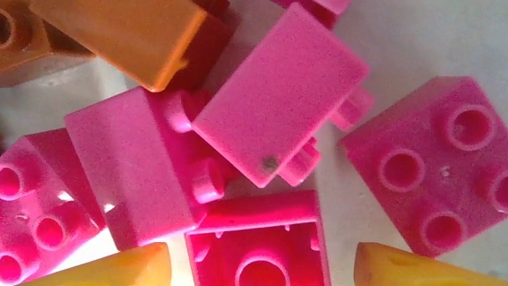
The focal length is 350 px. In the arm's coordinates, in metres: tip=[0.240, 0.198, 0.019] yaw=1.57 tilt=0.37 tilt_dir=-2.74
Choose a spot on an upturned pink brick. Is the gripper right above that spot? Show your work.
Upturned pink brick: pixel (261, 254)
Spot straight below the gripper: (263, 260)
Gap right in the image ≈ 0.001 m
Gap up in the image ≈ 0.007 m
Image right, in the arm's axes = (cos(yaw), sin(yaw)) = (cos(1.57), sin(1.57)) = (0.001, 1.000)
Image up, in the arm's axes = (-sin(yaw), cos(yaw)) = (-1.000, 0.001)
Move = gap right × image right + gap up × image up = 0.001 × (0.001, 1.000) + 0.007 × (-1.000, 0.001) = (-0.007, 0.001) m
New position = tip + move = (0.240, 0.198) + (-0.007, 0.001) = (0.233, 0.199) m
Distance to move = √((-0.007)² + 0.001²) = 0.007 m
Lined up (within 0.02 m)? 0.007 < 0.02, so yes
